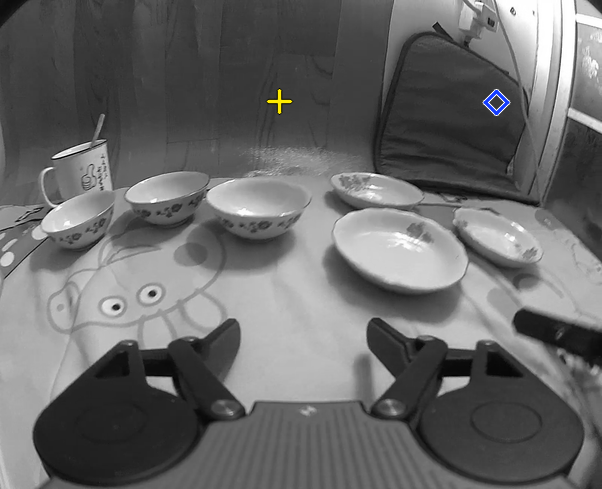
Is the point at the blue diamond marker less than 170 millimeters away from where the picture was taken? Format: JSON {"result": false}
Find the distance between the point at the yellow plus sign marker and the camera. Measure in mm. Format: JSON {"result_mm": 390}
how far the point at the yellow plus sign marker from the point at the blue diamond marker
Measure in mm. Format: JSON {"result_mm": 430}
